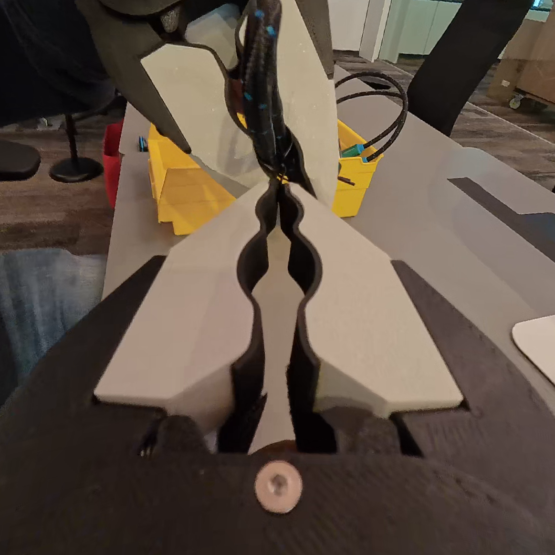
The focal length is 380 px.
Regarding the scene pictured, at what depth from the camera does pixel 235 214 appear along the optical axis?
0.361 feet

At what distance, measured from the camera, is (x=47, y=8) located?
0.193 meters

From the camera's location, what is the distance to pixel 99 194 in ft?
5.884

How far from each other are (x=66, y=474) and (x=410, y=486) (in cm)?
4.7

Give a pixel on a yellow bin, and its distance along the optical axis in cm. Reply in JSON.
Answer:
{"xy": [185, 196], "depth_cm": 44.6}

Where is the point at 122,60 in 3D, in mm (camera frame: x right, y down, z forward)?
(-61, -86, 139)

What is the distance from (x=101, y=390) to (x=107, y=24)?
14.0 centimetres

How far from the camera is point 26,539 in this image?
0.050 metres

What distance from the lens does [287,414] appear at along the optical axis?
33.1 cm

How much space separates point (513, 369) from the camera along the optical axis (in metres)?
0.073

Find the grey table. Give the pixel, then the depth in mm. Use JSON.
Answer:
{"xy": [438, 211], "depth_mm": 607}

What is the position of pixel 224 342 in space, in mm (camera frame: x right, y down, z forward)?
(-10, 11, 76)

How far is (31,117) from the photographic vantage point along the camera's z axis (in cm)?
27.1

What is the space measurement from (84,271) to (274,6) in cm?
44.6

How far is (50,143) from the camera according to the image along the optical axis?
214.1cm

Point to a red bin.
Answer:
[112, 161]

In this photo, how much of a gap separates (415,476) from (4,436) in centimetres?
6.0
